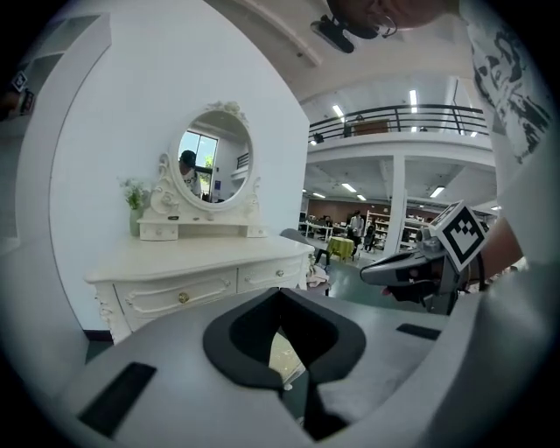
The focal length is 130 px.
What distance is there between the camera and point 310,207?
569.6 centimetres

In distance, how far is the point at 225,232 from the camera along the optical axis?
0.745m

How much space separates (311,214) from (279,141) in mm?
4991

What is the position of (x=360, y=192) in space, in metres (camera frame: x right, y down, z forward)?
(3.337, -1.314, 4.968)

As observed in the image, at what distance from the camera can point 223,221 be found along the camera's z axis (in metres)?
0.726

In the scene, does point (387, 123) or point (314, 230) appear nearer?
point (387, 123)

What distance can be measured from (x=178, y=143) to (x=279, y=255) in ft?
2.510

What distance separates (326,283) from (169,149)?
1.301 metres

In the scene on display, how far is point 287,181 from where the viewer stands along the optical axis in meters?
1.148

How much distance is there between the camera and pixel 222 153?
721 mm

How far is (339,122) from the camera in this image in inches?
111.93

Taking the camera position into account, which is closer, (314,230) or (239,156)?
(239,156)

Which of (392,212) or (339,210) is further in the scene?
(339,210)

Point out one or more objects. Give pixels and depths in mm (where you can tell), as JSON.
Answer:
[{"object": "table", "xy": [201, 263], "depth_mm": 375}, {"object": "stool", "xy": [284, 353]}]

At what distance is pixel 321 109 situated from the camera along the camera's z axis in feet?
12.752

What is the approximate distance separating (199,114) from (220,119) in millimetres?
132

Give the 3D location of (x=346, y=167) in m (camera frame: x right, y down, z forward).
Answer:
(1.831, -1.560, 3.244)

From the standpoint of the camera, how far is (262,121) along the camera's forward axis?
83.4 centimetres
